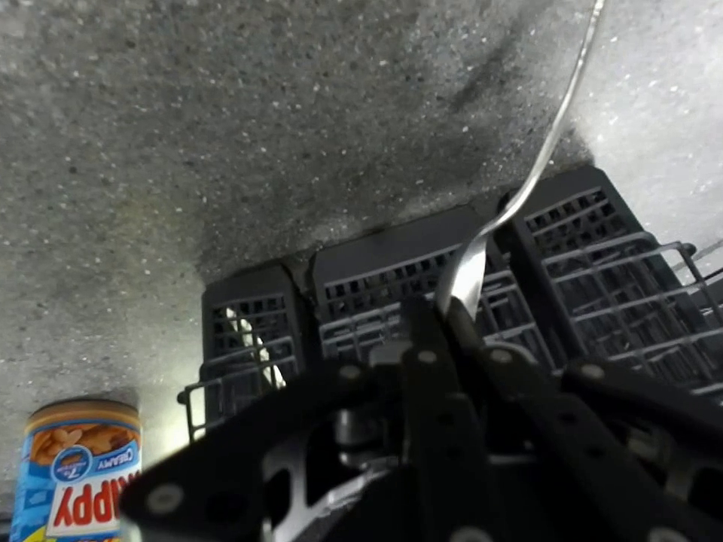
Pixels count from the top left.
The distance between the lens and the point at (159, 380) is 35 cm.
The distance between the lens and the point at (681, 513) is 8 cm.
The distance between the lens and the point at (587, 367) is 13 cm.
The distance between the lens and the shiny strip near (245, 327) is 26 cm.
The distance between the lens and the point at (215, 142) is 21 cm.
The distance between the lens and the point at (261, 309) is 27 cm.
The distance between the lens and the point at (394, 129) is 23 cm.
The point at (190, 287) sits 28 cm from the camera.
